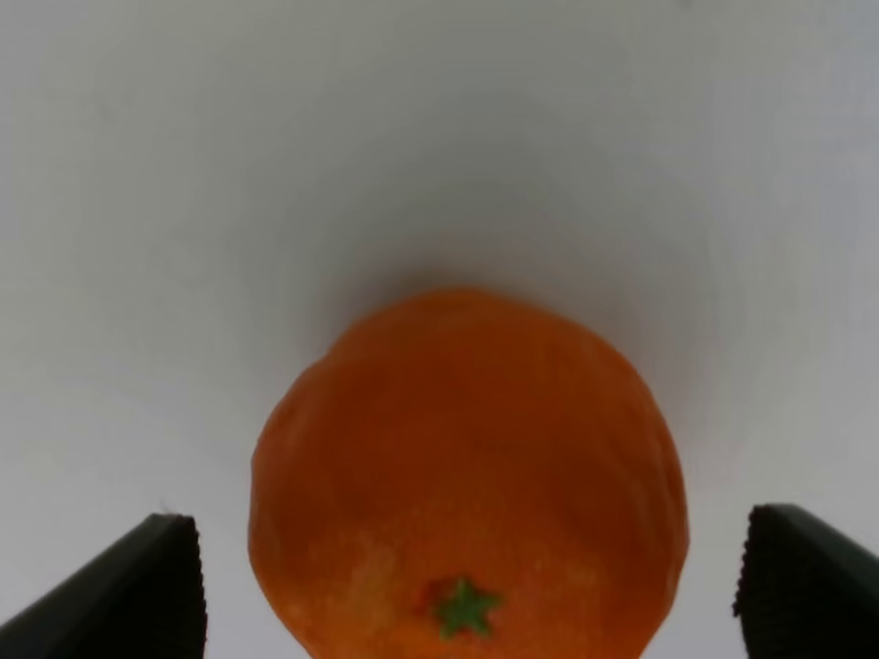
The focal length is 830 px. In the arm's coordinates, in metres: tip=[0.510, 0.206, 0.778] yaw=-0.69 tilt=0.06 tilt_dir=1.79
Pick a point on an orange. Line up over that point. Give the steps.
Orange: at (467, 467)
Spot straight below the gripper: (467, 539)
Error right in the picture: about 0.000 m
Error up in the picture: about 0.009 m
Picture right, in the arm's axes = (cos(yaw), sin(yaw)) = (cos(-0.69), sin(-0.69)) = (0.771, -0.637)
Picture up, in the arm's axes = (-sin(yaw), cos(yaw)) = (0.637, 0.771)
Move = error right * picture right + error up * picture up = 0.000 * (0.771, -0.637) + 0.009 * (0.637, 0.771) = (0.006, 0.007) m
New position = tip + move = (0.510, 0.206) + (0.006, 0.007) = (0.516, 0.213) m
Length of the move = sqrt(0.006^2 + 0.007^2) = 0.009 m
Lined up before the move (within 0.02 m)? 0.009 < 0.02, so yes
